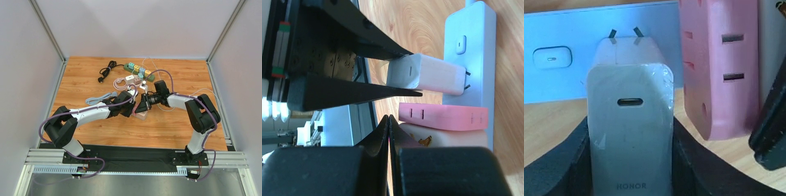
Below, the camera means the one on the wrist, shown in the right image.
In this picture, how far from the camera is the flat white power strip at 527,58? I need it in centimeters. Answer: 15.5 cm.
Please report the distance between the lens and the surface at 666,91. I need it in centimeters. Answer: 10.9 cm.
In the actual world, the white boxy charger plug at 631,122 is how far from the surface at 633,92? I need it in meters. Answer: 0.010 m.
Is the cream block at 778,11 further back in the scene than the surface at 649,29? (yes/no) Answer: No.
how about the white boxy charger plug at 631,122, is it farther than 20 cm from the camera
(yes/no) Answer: No.
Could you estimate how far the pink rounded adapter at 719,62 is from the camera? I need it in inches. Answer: 4.3 in.
